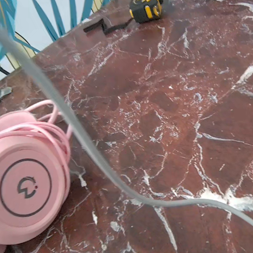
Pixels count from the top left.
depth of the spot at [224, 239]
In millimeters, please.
190 millimeters
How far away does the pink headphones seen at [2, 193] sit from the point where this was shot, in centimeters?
23.3 centimeters
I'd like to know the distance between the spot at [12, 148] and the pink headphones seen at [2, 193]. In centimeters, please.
3.9 centimeters
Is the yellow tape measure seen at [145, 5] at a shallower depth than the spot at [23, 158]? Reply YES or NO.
NO
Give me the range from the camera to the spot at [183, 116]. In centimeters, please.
29.4 centimeters
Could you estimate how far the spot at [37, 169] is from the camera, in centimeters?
26.1 centimeters
